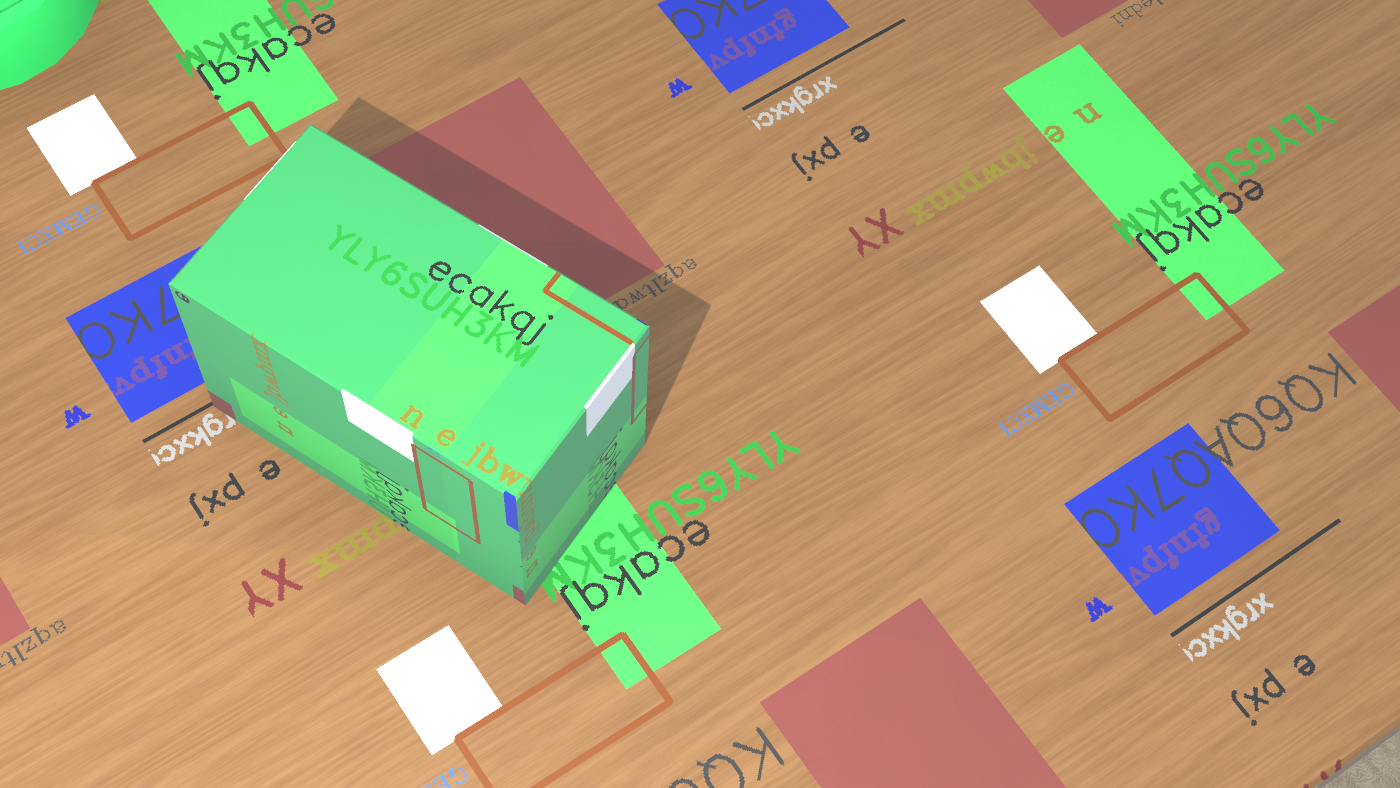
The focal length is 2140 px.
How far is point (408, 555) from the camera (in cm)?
64.7
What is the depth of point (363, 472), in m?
0.630
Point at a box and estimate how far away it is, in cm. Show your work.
Pixel: (417, 360)
Endpoints: (217, 229), (615, 483)
Size in pixels = √((615 - 217)² + (483 - 229)²) = 472 px
Real size ≈ 14.0 cm
Depth = focal length · real size / size in pixels = 2140 · 14.0 / 472 = 63.5 cm
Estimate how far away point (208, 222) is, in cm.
69.6
